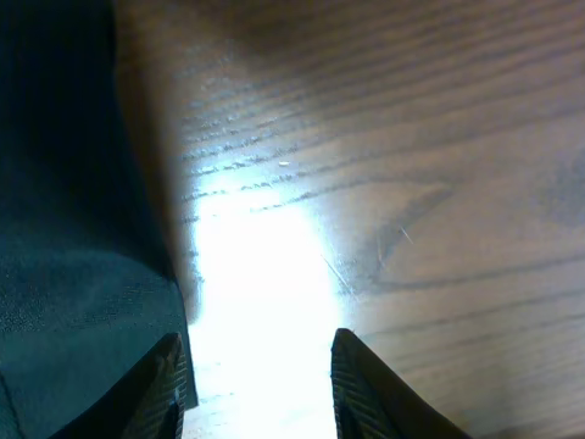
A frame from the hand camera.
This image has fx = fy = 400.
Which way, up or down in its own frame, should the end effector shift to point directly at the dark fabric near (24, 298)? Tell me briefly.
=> It's down.
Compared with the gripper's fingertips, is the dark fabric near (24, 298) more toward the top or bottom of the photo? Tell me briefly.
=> The dark fabric near (24, 298) is closer to the top edge than the gripper's fingertips.
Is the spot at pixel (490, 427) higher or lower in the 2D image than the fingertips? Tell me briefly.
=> In the 2D image, the spot at pixel (490, 427) appears lower than the fingertips.
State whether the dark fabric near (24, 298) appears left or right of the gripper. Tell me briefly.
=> Left, judging by the image.
